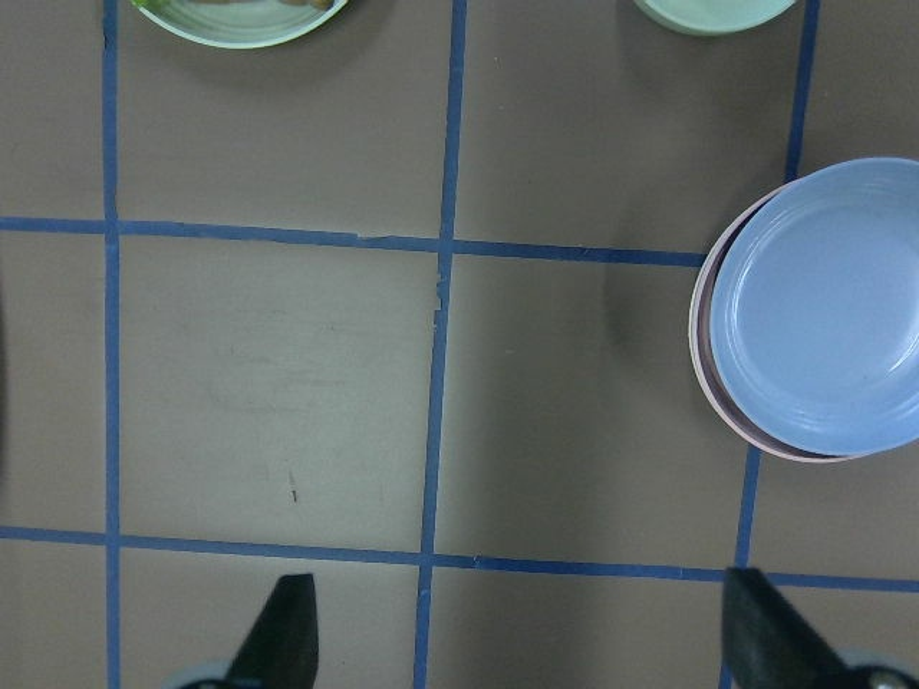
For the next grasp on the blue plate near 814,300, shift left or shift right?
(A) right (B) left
A
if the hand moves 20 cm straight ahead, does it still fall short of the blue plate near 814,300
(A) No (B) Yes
B
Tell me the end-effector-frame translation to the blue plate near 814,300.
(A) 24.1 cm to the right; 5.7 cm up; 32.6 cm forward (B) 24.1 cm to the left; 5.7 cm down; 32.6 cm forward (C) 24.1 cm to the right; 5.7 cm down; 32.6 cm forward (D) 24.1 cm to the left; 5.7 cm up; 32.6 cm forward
A
